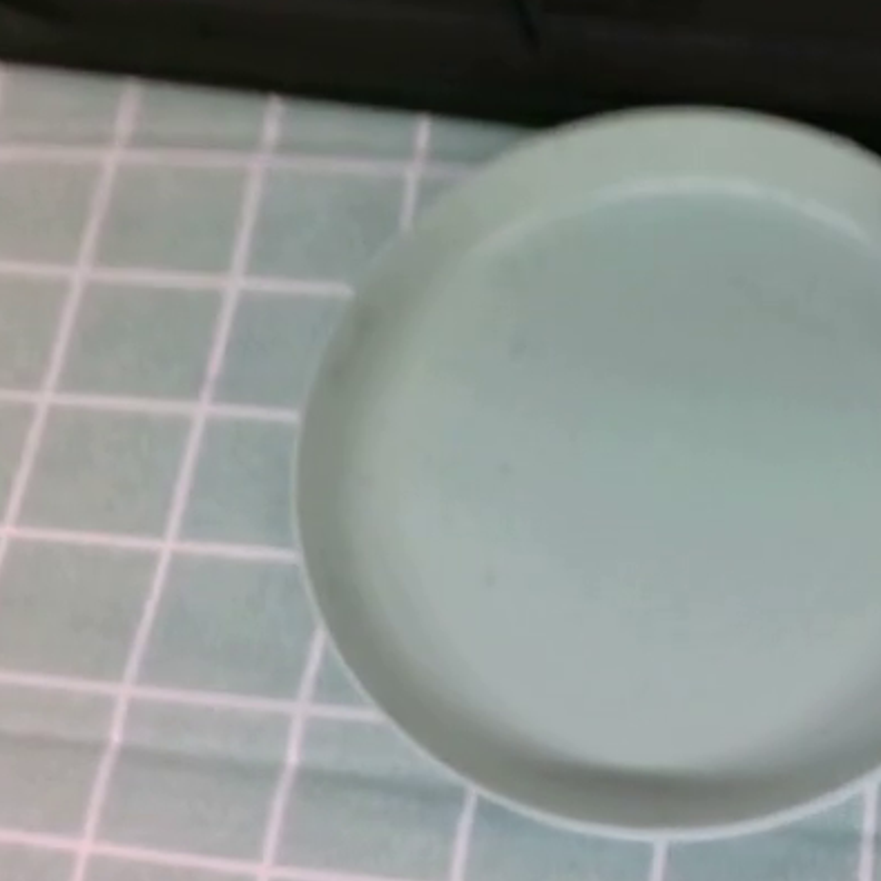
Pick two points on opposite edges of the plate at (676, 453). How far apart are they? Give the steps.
Actual size ≈ 20.0 cm
Edge pixels: (477, 177), (873, 771)
Apparent size = sqrt((873 - 477)^2 + (771 - 177)^2) = 714 px
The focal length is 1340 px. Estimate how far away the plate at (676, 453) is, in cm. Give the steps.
Depth = focal length * actual size / apparent size = 1340 * 20.0 / 714 = 37.5 cm
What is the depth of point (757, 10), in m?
0.401
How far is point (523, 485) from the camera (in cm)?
37.5
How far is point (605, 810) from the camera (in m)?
0.327
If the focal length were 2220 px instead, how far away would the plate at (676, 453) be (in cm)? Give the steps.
Depth = focal length * actual size / apparent size = 2220 * 20.0 / 714 = 62.2 cm
